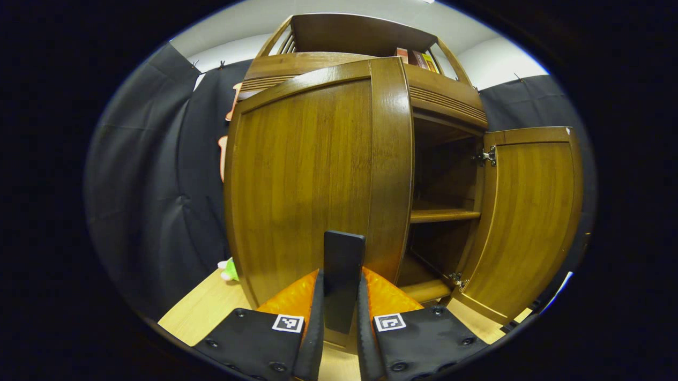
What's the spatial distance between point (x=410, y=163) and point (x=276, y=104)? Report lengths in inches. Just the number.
7.7
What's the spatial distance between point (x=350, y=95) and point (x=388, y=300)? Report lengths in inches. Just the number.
7.8
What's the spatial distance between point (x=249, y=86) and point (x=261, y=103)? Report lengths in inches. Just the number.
4.7
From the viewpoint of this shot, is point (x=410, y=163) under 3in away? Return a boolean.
False
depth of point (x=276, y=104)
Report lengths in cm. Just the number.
19.8
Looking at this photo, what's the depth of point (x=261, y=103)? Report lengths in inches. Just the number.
8.3
